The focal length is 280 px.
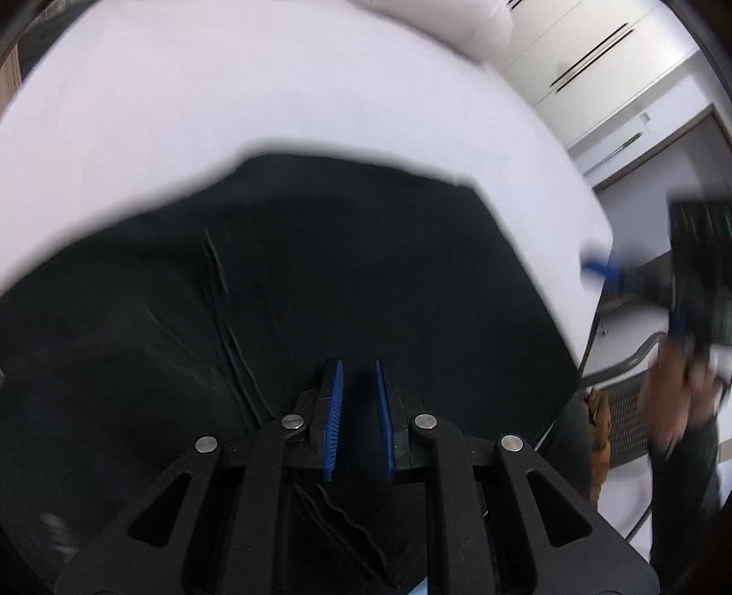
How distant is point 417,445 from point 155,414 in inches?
3.80

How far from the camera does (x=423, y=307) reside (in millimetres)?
158

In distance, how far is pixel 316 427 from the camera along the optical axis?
73 mm

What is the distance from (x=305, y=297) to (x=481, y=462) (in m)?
0.10

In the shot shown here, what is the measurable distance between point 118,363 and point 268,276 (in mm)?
80

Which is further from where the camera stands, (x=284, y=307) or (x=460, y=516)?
(x=284, y=307)

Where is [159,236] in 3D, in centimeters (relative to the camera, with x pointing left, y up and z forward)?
(9.2, 2.9, 10.6)

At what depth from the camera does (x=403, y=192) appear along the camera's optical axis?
19.4 cm

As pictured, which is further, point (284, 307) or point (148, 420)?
point (284, 307)

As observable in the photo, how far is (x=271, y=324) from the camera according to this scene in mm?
119

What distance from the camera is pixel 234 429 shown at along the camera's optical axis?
0.10m

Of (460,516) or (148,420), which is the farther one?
(148,420)

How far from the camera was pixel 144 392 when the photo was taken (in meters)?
0.08

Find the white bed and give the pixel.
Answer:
[228,105]

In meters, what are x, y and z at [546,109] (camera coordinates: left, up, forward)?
(-1.728, 1.727, 1.717)

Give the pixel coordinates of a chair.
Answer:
(631, 403)

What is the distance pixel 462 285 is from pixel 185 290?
163 millimetres

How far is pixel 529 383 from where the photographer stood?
17.0 cm

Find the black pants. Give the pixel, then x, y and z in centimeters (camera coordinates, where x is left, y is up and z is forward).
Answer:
[347, 274], at (0.5, 1.2, 14.4)

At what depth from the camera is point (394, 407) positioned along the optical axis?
8.3 centimetres
